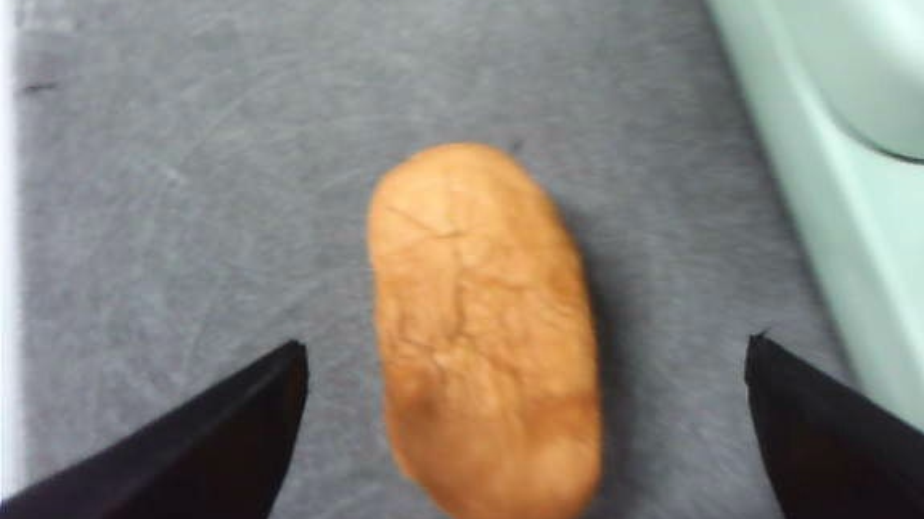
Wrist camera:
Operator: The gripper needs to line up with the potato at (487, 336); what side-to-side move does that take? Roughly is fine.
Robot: Left 1 cm.
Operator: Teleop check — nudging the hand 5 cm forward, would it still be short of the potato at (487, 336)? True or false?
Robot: False.
